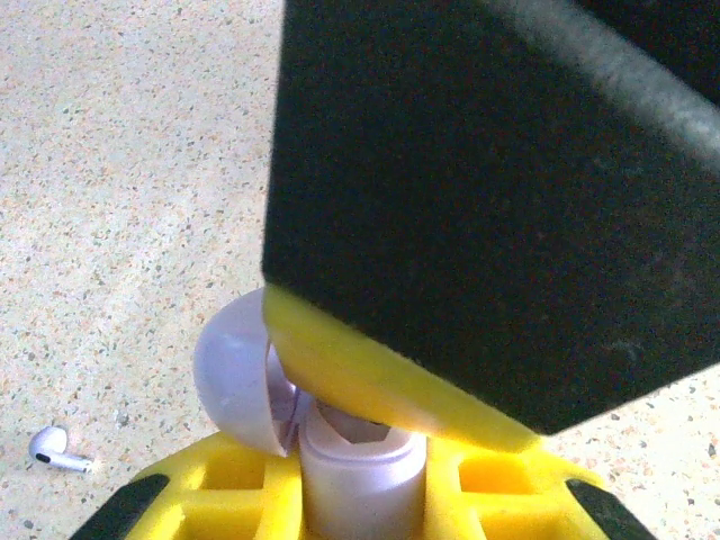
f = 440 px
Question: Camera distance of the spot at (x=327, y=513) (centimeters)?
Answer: 6.2 centimeters.

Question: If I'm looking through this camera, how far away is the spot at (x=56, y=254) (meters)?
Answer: 0.265 meters.

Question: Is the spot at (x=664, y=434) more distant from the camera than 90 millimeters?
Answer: Yes.

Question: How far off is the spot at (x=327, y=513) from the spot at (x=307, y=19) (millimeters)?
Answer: 62 millimeters.

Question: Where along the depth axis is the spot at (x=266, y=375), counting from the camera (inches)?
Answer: 2.4 inches.

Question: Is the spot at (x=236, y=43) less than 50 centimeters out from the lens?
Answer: Yes.

